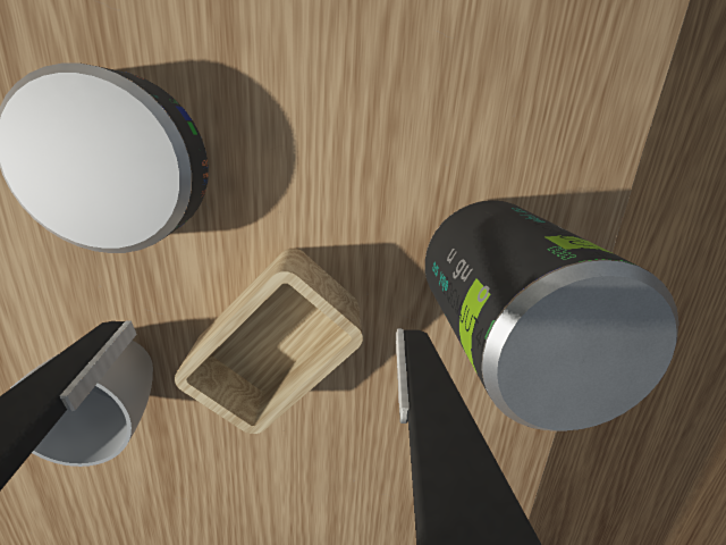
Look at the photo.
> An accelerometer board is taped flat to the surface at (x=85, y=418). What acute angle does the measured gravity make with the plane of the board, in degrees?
12
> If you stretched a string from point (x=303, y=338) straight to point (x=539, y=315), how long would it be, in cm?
15.5
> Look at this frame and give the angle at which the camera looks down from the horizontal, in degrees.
68
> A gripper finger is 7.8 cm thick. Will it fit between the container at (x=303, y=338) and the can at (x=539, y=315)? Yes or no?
no
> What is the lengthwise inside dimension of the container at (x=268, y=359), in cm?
8.4
